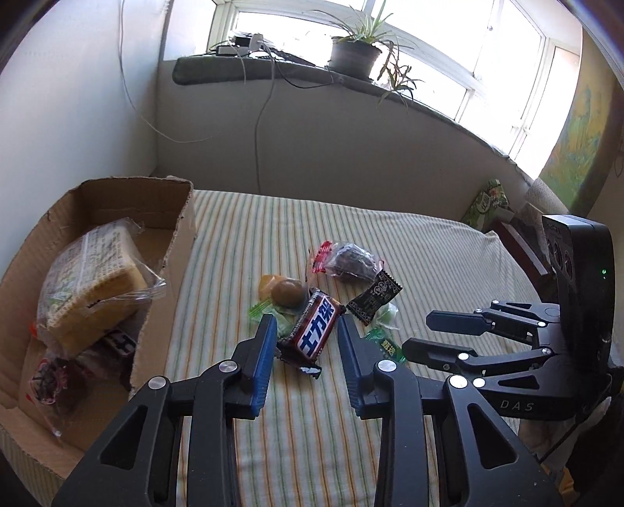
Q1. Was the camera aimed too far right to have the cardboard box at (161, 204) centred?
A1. Yes

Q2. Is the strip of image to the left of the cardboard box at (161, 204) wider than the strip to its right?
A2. No

